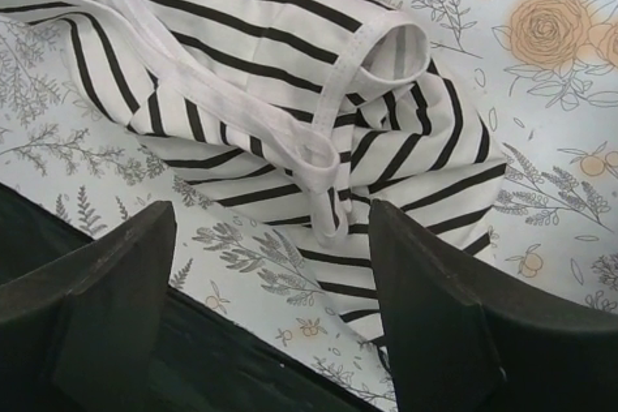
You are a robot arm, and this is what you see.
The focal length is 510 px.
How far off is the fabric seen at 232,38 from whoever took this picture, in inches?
Approx. 10.0 in
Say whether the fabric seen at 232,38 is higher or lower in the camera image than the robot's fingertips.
Higher
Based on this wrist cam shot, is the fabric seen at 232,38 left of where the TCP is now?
Yep
